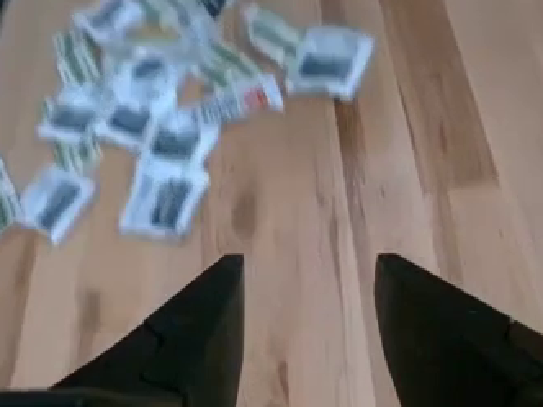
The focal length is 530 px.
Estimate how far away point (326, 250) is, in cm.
31.1
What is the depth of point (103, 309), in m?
0.332
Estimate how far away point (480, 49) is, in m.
0.349
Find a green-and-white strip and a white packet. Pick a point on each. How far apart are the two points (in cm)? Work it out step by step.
Green-and-white strip: pixel (77, 157), depth ≈ 40.0 cm
White packet: pixel (58, 193), depth ≈ 38.7 cm
Difference in the image plane ≈ 2.9 cm
Depth difference = 40.0 - 38.7 = 1.3 cm
Distance = √(difference in the image plane² + depth difference²) = √(2.9² + 1.3²) = 3.2 cm
